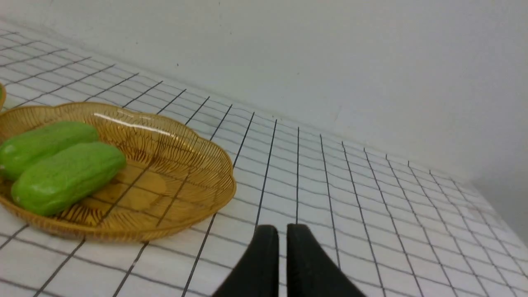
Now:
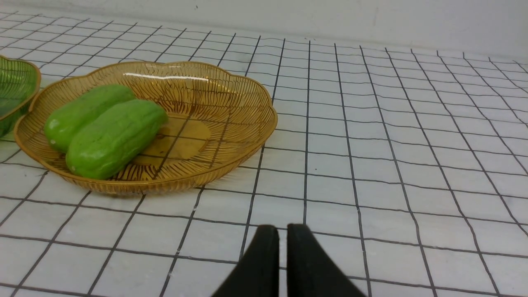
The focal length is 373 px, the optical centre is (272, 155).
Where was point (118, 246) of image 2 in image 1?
[45, 289]
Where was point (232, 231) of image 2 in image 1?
[168, 294]
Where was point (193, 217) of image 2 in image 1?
[131, 271]
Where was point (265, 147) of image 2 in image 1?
[218, 212]
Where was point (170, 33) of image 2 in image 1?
[146, 82]
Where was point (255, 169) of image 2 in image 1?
[203, 233]
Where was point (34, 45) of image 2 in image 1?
[3, 61]
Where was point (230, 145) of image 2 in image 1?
[184, 204]
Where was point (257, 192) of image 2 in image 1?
[201, 257]
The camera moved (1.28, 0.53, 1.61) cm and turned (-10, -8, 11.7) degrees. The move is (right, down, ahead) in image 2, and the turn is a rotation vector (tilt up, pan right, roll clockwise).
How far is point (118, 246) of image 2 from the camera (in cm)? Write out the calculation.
Match in image 1: (45, 289)
Lens distortion: small
Corrected for the turn = (45, 289) rotated by (10, 8, -11.7) degrees = (142, 246)
Disparity in x = 142 - 118 = 24 px
Pixels from centre = 142 - 272 = -130 px
Depth = (focal length · move right - pixels from centre · move ahead) / disparity = (373 · 1.28 - (-130) · 1.61) / 24 = (477.44 - (-209.3)) / 24 = 686.74 / 24 = 28.6 cm
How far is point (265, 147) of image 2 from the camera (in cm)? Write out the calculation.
Match in image 1: (218, 212)
Lens distortion: small
Corrected for the turn = (218, 212) rotated by (10, 8, -11.7) degrees = (276, 151)
Disparity in x = 276 - 265 = 11 px
Pixels from centre = 276 - 272 = 4 px
Depth = (focal length · move right - pixels from centre · move ahead) / disparity = (373 · 1.28 - 4 · 1.61) / 11 = (477.44 - 6.44) / 11 = 471 / 11 = 42.8 cm
